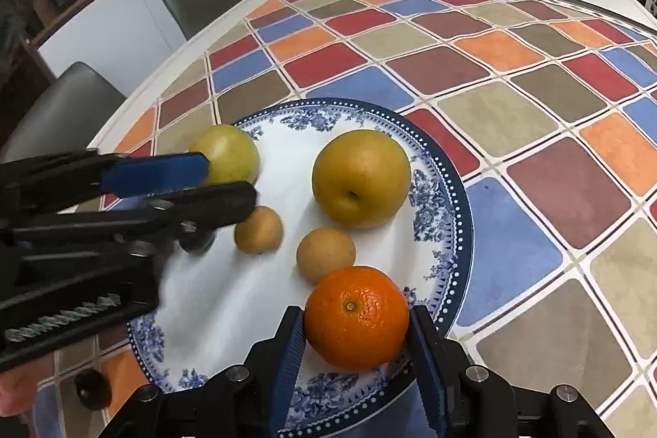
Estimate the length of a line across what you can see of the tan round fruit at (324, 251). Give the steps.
Physical size: about 2.9 cm
Endpoints: (297, 265), (351, 238)
Size in the image = sqrt((351 - 297)^2 + (265 - 238)^2) = 60 px
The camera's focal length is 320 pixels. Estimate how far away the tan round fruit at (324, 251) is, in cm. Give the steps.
Distance = focal length * physical size / size in the image = 320 * 2.9 / 60 = 15.5 cm
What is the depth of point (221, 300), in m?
0.16
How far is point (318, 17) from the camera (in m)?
0.35
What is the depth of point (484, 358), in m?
0.12
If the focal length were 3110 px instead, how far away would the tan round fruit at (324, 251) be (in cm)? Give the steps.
Distance = focal length * physical size / size in the image = 3110 * 2.9 / 60 = 150.3 cm
